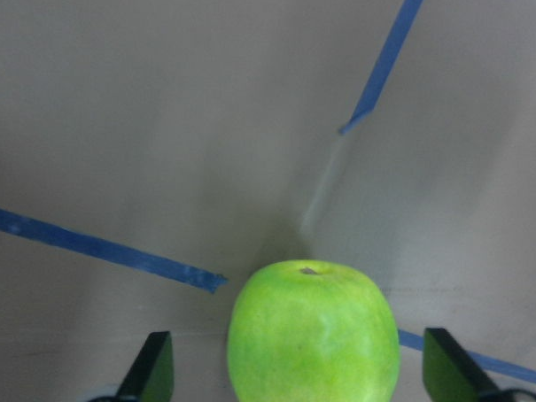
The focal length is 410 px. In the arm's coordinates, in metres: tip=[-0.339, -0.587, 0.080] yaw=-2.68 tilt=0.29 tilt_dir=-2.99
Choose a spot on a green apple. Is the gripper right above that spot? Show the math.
Green apple: pixel (314, 335)
Where the gripper would land: (283, 320)
Offset right in the picture ~ 0.011 m
Offset up in the picture ~ -0.004 m
Picture right, in the arm's axes = (cos(yaw), sin(yaw)) = (cos(-2.68), sin(-2.68)) = (-0.895, -0.445)
Picture up, in the arm's axes = (-sin(yaw), cos(yaw)) = (0.445, -0.895)
Move = offset right * picture right + offset up * picture up = 0.011 * (-0.895, -0.445) + (-0.004) * (0.445, -0.895) = (-0.012, -0.001) m
Target = tip + move = (-0.339, -0.587) + (-0.012, -0.001) = (-0.351, -0.588) m
Distance to move = sqrt((-0.012)**2 + (-0.001)**2) = 0.012 m
Lined up (within 0.02 m)? 0.012 < 0.02, so yes
